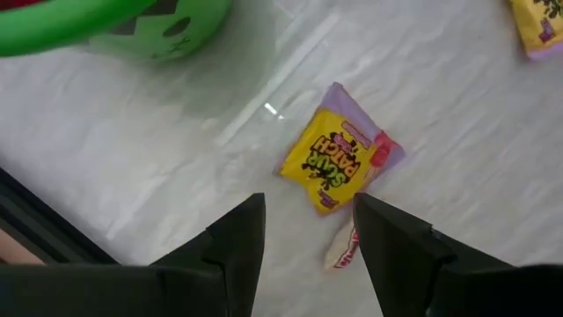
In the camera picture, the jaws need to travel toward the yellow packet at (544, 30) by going up.
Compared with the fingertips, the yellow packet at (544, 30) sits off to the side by 16.8 centimeters to the right.
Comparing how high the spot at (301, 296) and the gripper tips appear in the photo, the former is lower.
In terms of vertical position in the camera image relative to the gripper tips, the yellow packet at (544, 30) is further up.
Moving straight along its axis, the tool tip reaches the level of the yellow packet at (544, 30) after 11.8 centimeters.
